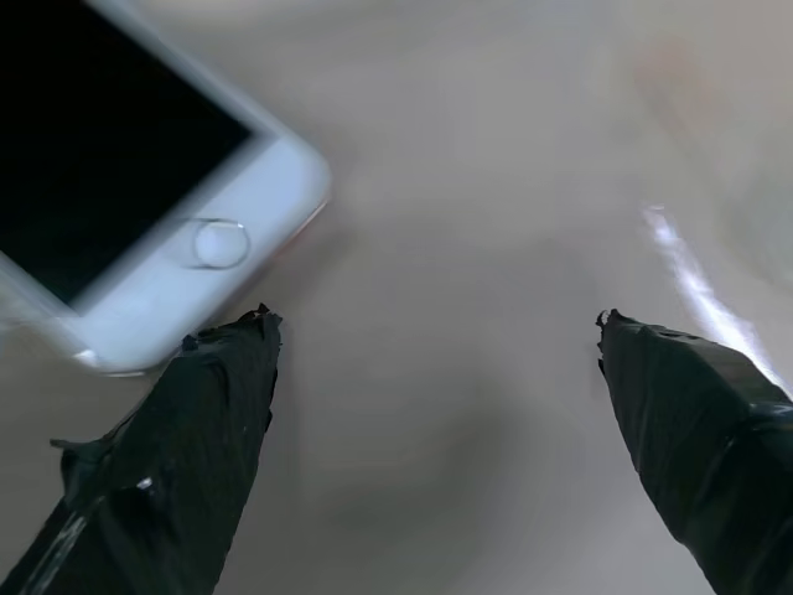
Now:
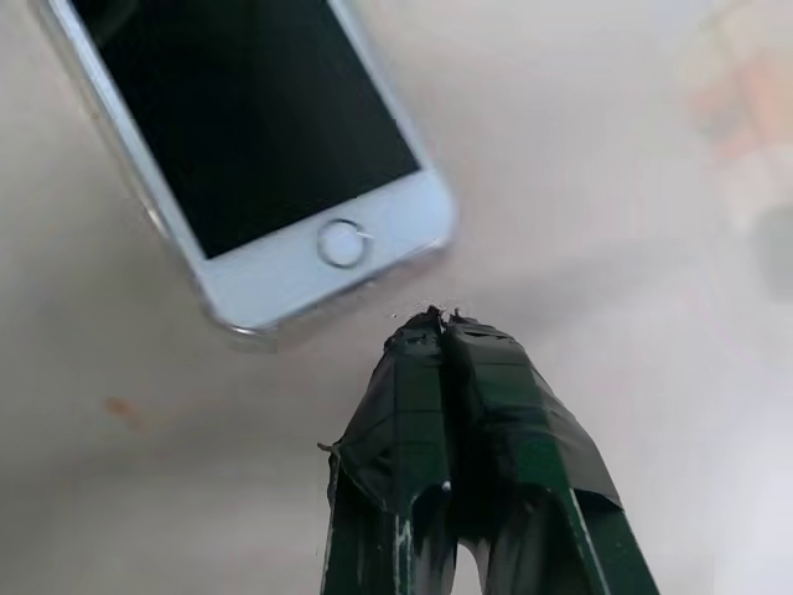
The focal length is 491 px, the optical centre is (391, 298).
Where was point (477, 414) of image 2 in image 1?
on the gripper
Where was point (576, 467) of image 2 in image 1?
on the gripper
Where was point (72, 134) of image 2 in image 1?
out of view
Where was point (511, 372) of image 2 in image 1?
on the gripper
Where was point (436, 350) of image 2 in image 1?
on the gripper
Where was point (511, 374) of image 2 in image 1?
on the gripper
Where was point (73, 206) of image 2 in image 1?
out of view
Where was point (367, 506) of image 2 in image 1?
on the gripper
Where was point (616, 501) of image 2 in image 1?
on the gripper
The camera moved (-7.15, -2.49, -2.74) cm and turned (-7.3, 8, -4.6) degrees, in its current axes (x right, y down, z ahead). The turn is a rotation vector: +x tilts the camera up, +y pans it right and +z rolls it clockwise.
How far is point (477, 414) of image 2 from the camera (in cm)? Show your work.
Match in image 1: it moves with the camera, so can't triangulate
Depth ~ 6.4 cm
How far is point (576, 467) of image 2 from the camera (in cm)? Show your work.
Match in image 1: it moves with the camera, so can't triangulate
Depth ~ 5.9 cm
